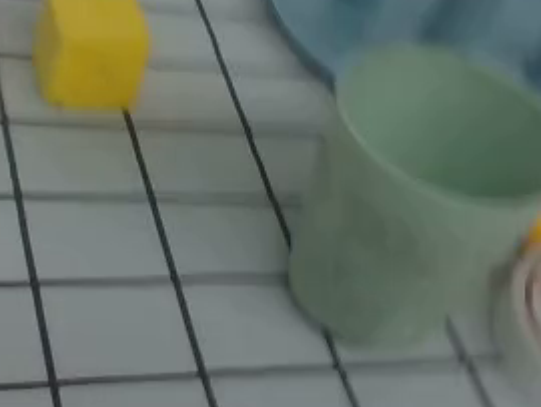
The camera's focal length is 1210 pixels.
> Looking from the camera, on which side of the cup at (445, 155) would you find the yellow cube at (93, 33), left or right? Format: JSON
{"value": "left"}
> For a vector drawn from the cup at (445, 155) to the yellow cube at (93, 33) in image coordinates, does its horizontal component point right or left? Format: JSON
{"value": "left"}
